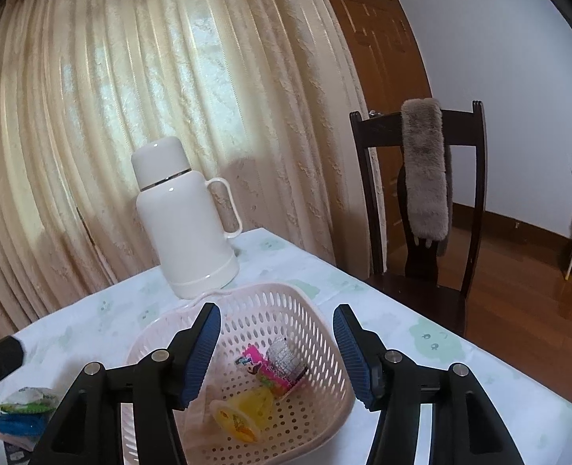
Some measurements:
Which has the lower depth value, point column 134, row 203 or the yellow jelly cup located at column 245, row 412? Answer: the yellow jelly cup located at column 245, row 412
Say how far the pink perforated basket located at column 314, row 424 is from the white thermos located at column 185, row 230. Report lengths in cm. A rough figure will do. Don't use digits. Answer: twenty-nine centimetres
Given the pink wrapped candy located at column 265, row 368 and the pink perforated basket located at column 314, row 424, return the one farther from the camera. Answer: the pink wrapped candy
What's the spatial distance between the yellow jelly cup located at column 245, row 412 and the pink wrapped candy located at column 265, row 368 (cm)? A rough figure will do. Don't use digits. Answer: five centimetres
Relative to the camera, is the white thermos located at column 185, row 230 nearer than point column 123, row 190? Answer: yes
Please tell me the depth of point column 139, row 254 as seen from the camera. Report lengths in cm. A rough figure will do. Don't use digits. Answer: seventy-eight centimetres
